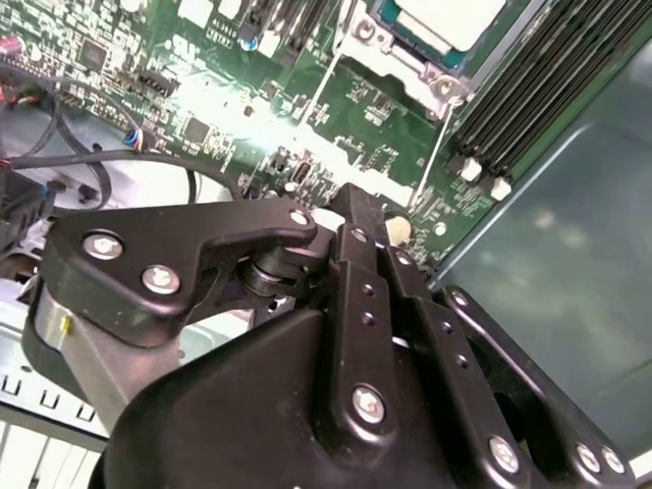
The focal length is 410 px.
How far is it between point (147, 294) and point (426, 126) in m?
0.179

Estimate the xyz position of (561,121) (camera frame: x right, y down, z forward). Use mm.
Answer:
(122, -61, 206)

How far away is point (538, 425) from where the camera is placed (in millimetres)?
94

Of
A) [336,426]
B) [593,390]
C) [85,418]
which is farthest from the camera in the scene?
[85,418]

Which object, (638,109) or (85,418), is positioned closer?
(638,109)

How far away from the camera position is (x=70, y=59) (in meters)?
0.198

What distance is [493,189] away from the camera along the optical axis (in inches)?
8.27

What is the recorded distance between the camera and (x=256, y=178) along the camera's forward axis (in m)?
0.228

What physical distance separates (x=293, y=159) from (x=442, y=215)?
9.2 cm

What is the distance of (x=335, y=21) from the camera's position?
0.186 metres

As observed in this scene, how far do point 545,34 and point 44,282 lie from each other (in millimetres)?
217

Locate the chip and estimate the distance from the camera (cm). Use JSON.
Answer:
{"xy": [448, 18], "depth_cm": 17.8}

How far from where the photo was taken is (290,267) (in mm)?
116

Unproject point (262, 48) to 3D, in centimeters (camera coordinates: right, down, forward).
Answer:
(-2.7, -8.5, 17.7)

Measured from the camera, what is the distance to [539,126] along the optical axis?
8.10 inches

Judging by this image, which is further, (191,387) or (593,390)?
(593,390)

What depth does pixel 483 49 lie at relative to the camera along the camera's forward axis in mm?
189

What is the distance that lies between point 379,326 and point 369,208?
0.078m
